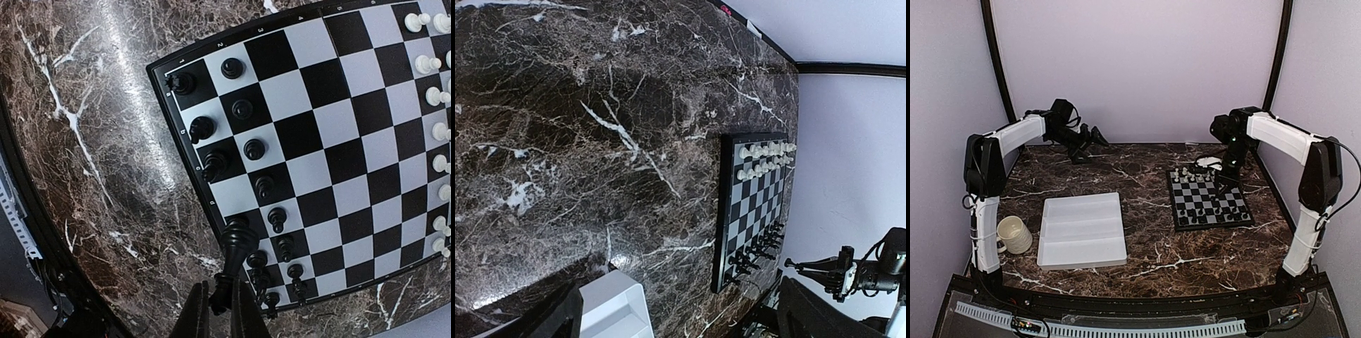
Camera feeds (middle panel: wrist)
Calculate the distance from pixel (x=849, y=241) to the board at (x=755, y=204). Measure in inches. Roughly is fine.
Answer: 19
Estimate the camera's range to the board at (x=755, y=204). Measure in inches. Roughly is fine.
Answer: 17
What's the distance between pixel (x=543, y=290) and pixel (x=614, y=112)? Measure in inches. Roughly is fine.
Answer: 7
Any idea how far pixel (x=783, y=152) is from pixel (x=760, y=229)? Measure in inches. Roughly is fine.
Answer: 7
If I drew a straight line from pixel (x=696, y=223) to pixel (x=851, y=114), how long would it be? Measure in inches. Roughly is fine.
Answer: 24
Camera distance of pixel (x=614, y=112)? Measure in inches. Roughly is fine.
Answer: 9
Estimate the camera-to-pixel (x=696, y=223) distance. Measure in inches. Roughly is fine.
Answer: 13
